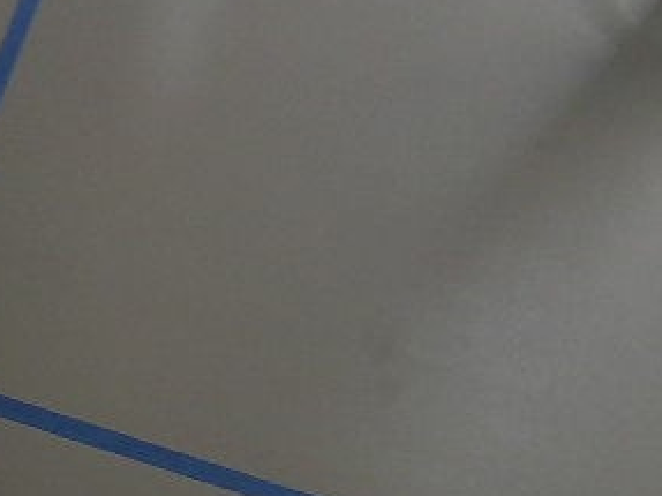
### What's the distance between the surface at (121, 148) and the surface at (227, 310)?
Close to 9.9 cm.

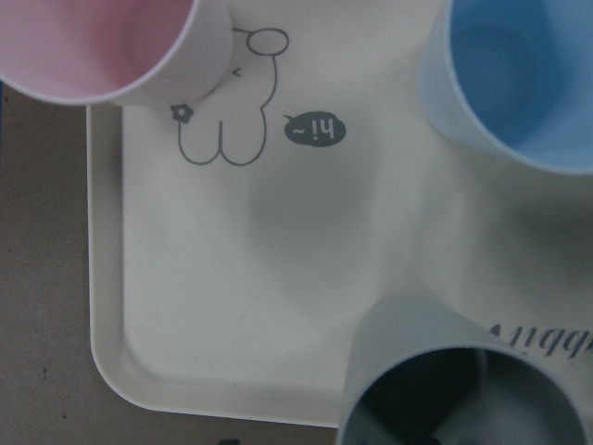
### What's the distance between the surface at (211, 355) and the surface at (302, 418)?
Close to 5.5 cm.

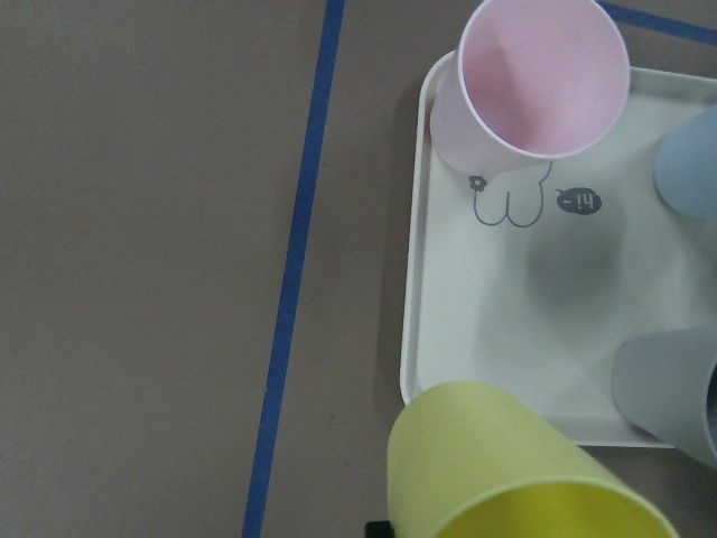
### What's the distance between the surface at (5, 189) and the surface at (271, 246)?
Close to 14.1 cm.

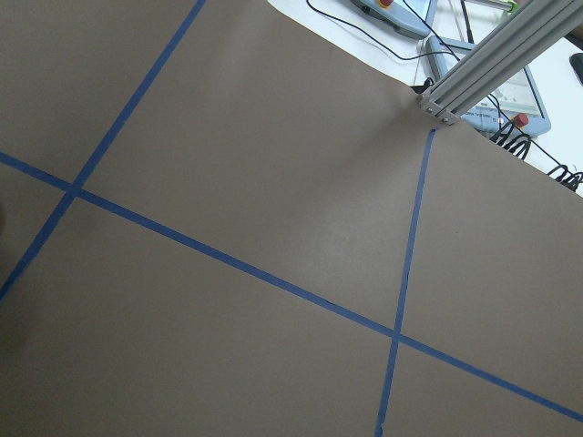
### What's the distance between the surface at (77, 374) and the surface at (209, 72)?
Close to 38.1 cm.

